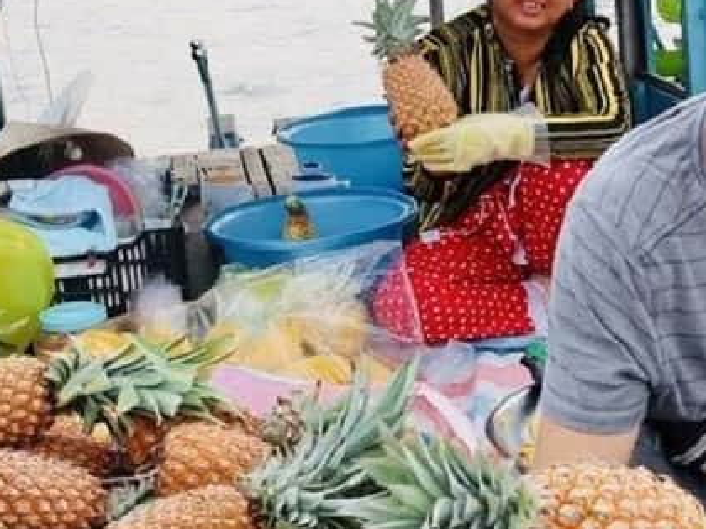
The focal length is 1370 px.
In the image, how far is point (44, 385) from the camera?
3207 millimetres

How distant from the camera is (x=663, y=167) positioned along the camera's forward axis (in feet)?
8.12

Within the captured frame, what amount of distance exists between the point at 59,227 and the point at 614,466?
3.87 meters

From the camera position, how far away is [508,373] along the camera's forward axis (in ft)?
17.0

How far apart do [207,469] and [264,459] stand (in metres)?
0.14

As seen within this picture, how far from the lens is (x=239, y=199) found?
738 cm

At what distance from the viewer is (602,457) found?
2.39 meters

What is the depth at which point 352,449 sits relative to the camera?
2.77 metres

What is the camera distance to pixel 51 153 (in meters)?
6.76

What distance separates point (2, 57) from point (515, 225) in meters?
25.1

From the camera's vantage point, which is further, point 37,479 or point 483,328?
point 483,328

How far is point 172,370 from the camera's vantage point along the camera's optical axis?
3365 mm

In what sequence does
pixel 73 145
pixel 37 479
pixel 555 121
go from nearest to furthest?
pixel 37 479 < pixel 555 121 < pixel 73 145

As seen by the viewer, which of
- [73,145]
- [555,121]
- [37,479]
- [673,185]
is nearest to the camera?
[673,185]

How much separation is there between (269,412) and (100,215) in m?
2.18

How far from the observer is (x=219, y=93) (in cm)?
2152

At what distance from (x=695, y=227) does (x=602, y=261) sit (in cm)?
18

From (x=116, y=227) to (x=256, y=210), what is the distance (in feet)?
1.98

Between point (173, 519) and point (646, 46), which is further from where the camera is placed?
point (646, 46)

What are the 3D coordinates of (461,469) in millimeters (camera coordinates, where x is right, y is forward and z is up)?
(152, 1928, -288)

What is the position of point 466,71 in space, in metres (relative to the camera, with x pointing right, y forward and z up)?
(0.46, 5.55, 0.78)

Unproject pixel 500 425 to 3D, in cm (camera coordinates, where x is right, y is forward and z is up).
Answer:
(40, 375, -44)

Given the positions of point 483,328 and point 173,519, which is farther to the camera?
point 483,328
